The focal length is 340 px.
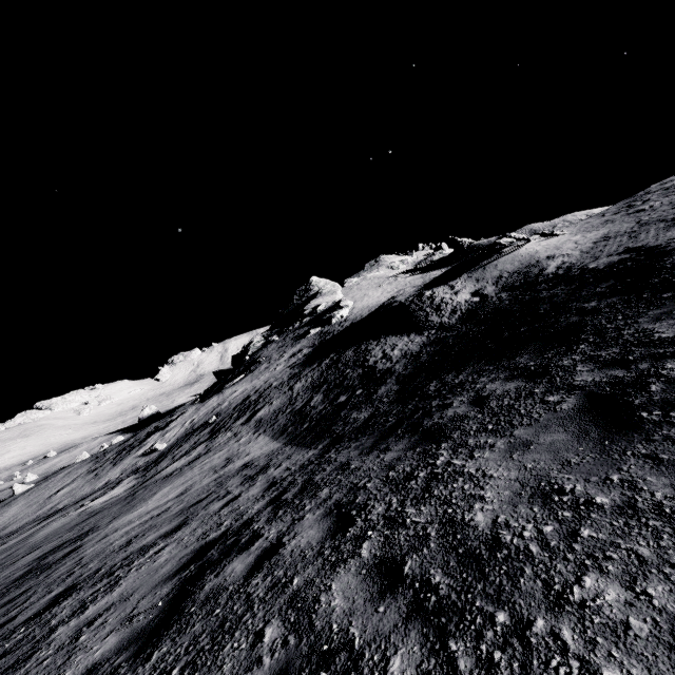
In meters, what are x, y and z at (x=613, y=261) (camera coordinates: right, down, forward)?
(9.77, -2.71, 11.95)

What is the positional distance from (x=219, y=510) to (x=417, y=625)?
6366 millimetres

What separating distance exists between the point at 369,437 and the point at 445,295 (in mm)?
16386

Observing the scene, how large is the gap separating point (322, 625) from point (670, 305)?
715cm

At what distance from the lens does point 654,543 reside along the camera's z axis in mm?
1836

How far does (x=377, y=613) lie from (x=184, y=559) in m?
4.38

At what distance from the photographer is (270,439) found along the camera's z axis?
14352 millimetres

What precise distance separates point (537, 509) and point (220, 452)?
1474 cm

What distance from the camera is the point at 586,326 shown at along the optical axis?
22.7ft

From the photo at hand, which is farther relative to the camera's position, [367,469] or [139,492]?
[139,492]

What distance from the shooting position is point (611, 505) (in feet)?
7.35

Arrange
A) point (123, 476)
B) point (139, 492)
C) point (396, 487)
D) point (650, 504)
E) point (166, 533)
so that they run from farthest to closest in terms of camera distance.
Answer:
point (123, 476) → point (139, 492) → point (166, 533) → point (396, 487) → point (650, 504)

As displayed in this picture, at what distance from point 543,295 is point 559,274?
145 inches

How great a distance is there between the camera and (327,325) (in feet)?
150

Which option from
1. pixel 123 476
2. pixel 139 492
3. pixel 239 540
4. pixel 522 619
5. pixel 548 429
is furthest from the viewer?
pixel 123 476

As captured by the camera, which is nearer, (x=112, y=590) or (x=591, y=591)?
(x=591, y=591)

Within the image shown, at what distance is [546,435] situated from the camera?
142 inches

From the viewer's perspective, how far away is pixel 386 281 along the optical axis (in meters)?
66.1

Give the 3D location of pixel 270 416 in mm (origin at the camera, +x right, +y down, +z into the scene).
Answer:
(-3687, 4325, 18578)

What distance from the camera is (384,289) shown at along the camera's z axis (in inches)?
2223

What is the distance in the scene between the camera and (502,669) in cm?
159

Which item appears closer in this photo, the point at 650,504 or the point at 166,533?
the point at 650,504

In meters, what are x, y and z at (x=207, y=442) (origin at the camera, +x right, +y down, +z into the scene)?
(-7.41, 5.97, 19.19)
